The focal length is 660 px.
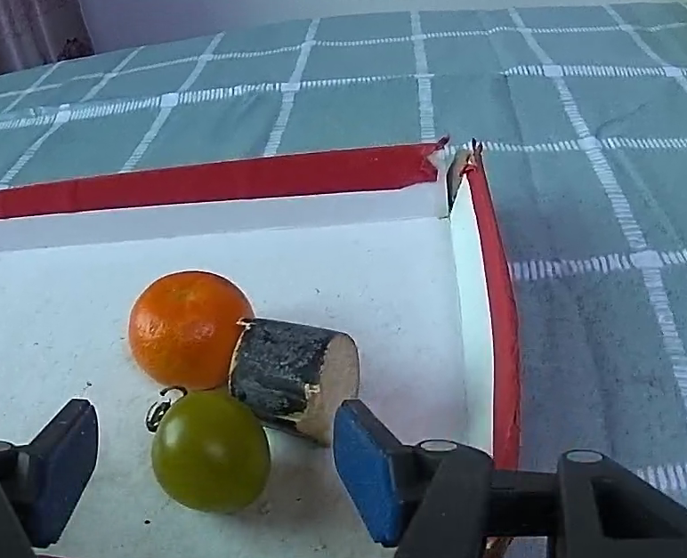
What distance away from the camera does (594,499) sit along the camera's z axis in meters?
0.085

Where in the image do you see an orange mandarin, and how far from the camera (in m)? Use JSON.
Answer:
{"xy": [189, 337], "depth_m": 0.214}

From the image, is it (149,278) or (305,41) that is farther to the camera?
(305,41)

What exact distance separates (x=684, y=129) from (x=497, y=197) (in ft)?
0.465

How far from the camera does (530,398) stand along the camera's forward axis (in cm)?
21.4

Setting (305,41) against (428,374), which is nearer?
(428,374)

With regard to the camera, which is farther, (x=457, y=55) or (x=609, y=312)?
(x=457, y=55)

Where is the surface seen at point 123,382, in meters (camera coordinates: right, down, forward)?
(-0.081, 0.039, 0.237)

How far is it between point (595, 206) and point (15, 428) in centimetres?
26.6

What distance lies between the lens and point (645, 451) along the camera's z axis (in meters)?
0.188

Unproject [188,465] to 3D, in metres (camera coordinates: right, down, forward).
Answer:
(-0.041, 0.052, 0.175)

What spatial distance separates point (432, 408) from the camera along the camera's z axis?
21.3 cm

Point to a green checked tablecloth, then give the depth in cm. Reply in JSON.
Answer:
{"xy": [669, 303], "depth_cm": 23.9}

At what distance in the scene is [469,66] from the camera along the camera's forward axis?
1.482ft

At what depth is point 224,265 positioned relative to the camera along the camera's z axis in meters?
0.287

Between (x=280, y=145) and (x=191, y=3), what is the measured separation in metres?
0.931

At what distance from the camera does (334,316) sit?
0.837 ft

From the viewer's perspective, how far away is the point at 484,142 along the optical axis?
1.173ft

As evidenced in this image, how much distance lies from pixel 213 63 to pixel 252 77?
0.068 meters
